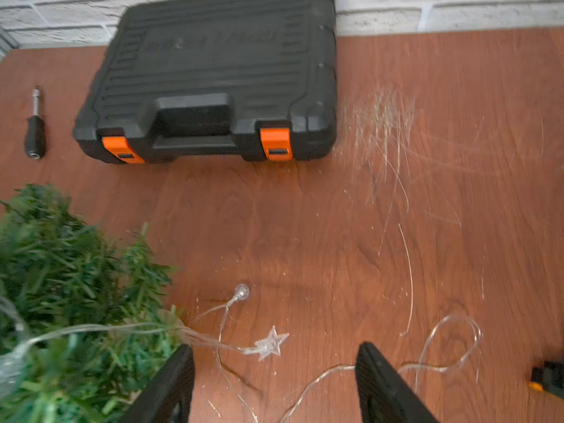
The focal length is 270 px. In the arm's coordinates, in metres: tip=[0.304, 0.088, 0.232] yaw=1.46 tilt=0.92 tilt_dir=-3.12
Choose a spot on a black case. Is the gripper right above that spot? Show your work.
Black case: pixel (218, 67)
Where the gripper would land: (314, 350)
Error right in the image ≈ -0.110 m
Error up in the image ≈ 0.329 m
Image right, in the arm's axes = (cos(yaw), sin(yaw)) = (cos(1.46), sin(1.46)) = (0.111, 0.994)
Image up, in the arm's axes = (-sin(yaw), cos(yaw)) = (-0.994, 0.111)
Move = error right * image right + error up * image up = -0.110 * (0.111, 0.994) + 0.329 * (-0.994, 0.111) = (-0.339, -0.073) m
Target = tip + move = (0.304, 0.088) + (-0.339, -0.073) = (-0.035, 0.015) m
Distance to move = sqrt((-0.339)^2 + (-0.073)^2) = 0.347 m
Lined up (within 0.02 m)? 0.347 >= 0.02, so no
